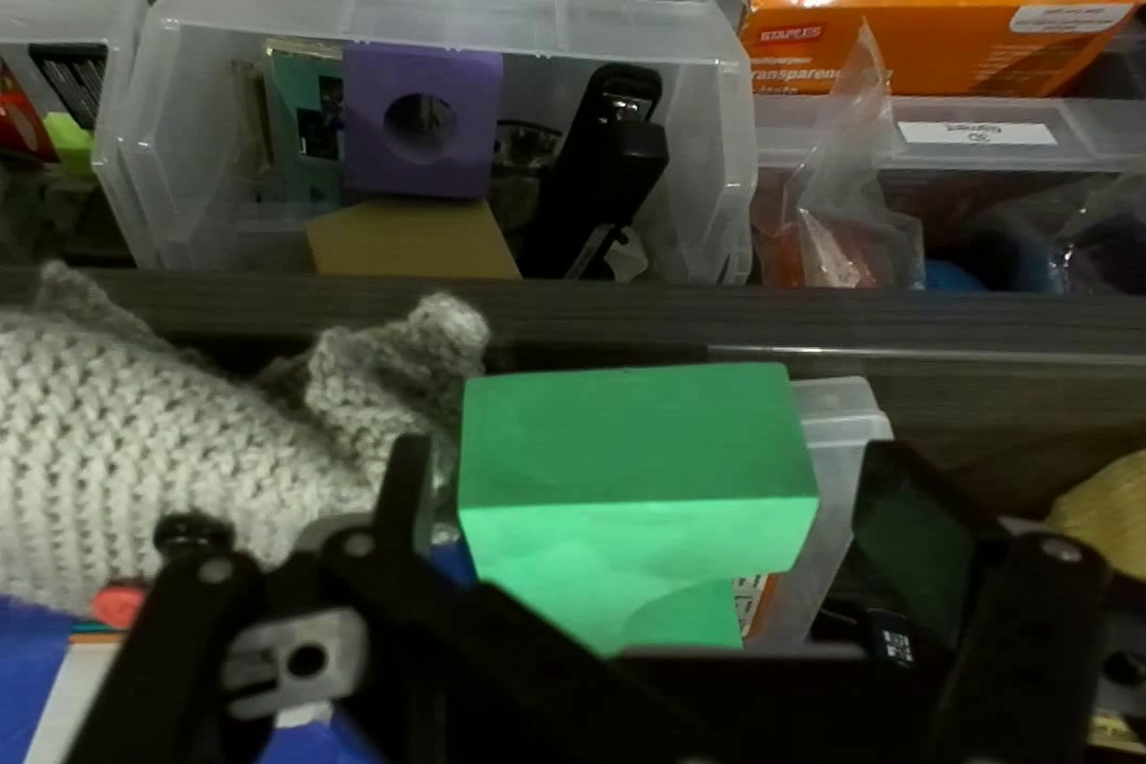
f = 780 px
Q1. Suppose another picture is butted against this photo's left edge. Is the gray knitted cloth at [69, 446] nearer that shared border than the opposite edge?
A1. Yes

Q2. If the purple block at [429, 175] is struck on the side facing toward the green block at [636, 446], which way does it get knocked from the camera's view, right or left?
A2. Left

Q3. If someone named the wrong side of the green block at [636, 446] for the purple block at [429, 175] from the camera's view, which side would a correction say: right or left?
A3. Left

